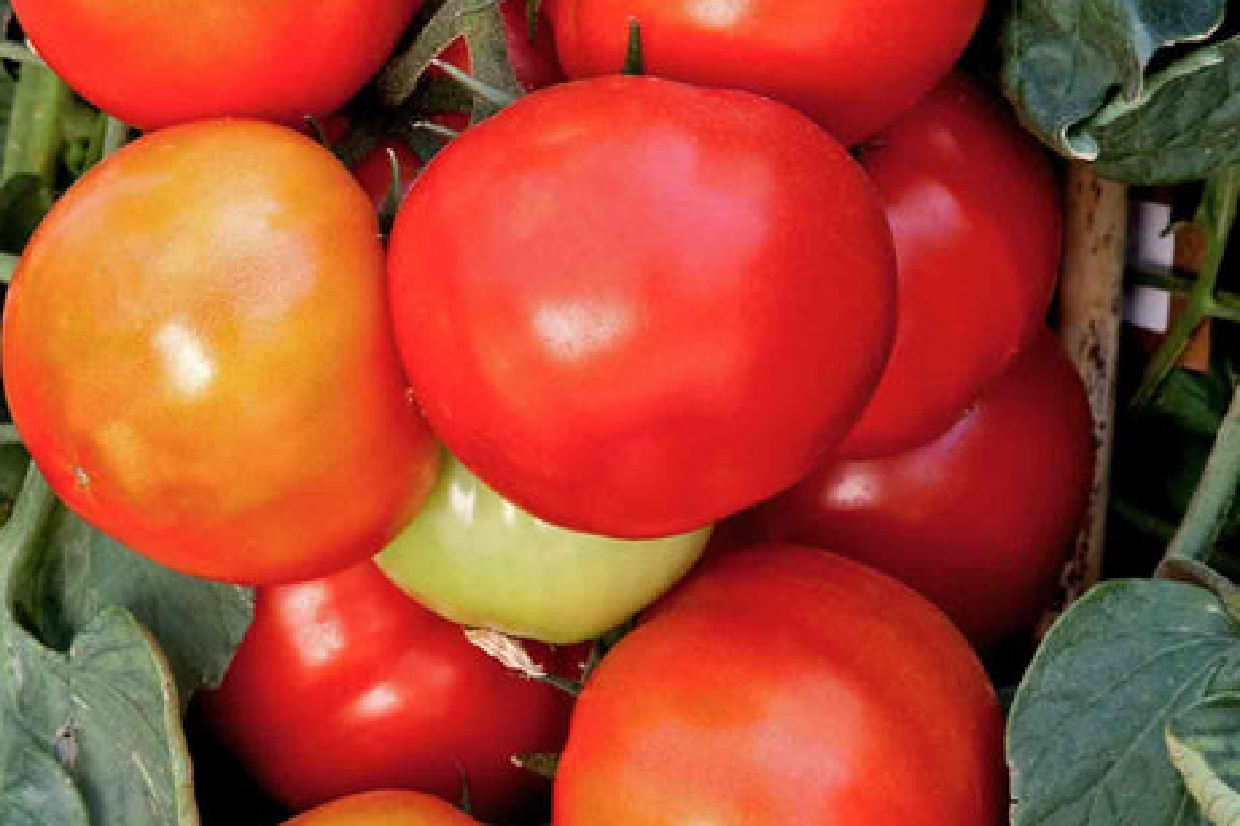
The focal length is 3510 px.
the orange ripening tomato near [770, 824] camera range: 51 centimetres.
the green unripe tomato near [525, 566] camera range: 52 centimetres.
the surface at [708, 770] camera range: 51 centimetres.
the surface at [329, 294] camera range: 49 centimetres.
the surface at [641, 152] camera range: 47 centimetres.
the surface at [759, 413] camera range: 47 centimetres.
